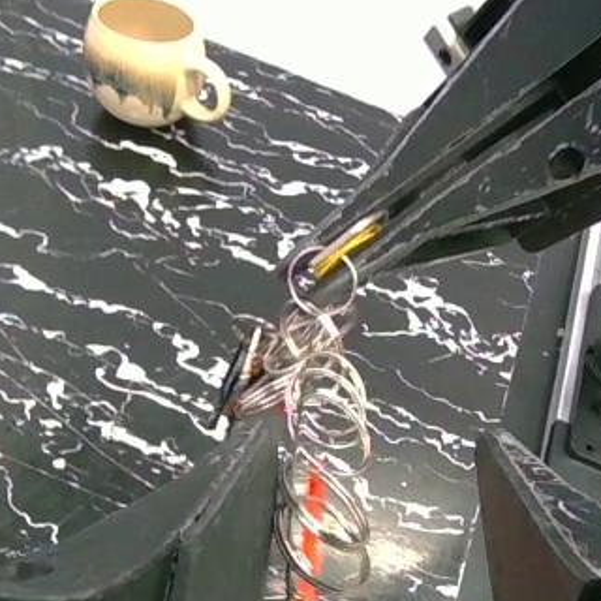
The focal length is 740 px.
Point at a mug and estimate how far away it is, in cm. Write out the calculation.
Location: (145, 55)
Endpoints: (87, 67), (205, 53)
Size in the image = sqrt((205 - 87)^2 + (67 - 53)^2) = 119 px
Actual size: about 9.7 cm
Depth = focal length * actual size / size in the image = 740 * 9.7 / 119 = 60.3 cm
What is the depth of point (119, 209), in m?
0.591
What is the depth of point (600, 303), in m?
0.656
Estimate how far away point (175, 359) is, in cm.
51.4
